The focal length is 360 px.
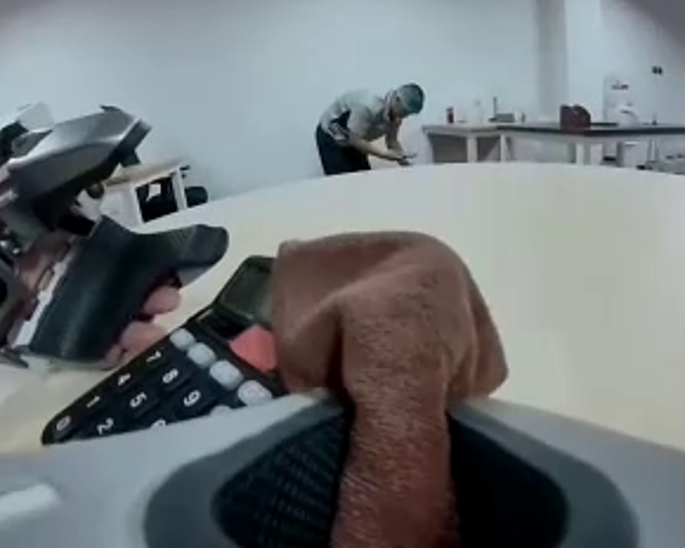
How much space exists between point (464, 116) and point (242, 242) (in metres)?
3.26

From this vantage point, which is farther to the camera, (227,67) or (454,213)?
(227,67)

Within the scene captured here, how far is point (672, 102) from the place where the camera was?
311.6cm

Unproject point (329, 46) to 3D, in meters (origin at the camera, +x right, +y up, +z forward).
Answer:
(-0.163, 1.958, 2.711)

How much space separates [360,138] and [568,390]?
7.637 ft

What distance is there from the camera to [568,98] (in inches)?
111.72

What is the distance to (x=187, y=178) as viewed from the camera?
3.04 meters

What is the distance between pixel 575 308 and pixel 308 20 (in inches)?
128.45

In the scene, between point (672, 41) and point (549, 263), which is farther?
point (672, 41)

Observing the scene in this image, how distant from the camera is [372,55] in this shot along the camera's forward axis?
2.77 metres

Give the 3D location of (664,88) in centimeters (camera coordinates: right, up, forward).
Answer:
(410.6, 227.5, 303.9)

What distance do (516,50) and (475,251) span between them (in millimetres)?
3672

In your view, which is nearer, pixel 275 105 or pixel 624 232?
pixel 624 232

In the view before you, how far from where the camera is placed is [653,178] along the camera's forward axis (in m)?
0.45

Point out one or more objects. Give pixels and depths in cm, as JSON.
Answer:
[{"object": "brown cloth", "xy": [388, 320], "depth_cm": 9.4}]

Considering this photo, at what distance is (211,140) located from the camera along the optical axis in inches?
115.60

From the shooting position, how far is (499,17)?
2.70m

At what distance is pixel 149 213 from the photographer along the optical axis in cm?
263.1
